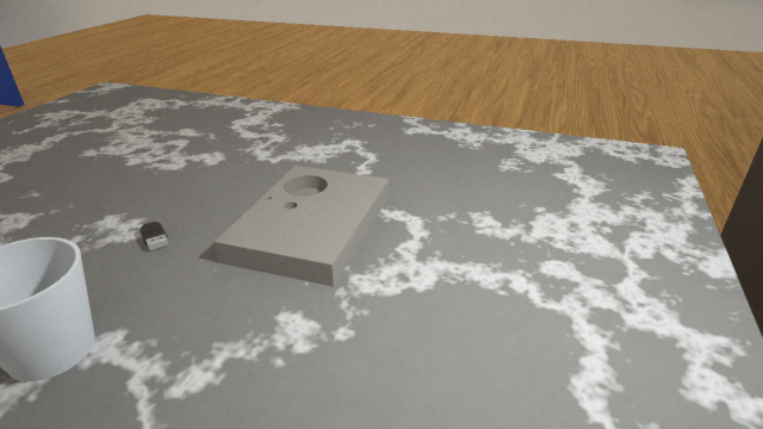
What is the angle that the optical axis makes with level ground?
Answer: 32 deg
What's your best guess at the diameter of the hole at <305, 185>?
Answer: 5.1 centimetres
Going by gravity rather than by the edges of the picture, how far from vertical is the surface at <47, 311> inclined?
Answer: 9 deg
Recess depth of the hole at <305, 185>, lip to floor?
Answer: 1.8 centimetres
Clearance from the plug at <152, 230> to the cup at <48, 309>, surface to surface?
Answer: 10.0 centimetres
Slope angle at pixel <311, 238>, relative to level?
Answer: 0 deg
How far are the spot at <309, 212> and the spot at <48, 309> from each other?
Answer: 24.5 centimetres
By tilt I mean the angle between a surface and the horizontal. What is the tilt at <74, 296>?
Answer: 81 deg
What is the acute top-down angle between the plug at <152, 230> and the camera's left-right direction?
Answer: 57 deg
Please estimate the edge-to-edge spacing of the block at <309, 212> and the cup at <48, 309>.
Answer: 11.5 centimetres
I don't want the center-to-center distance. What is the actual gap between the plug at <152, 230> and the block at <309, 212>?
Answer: 6.6 centimetres
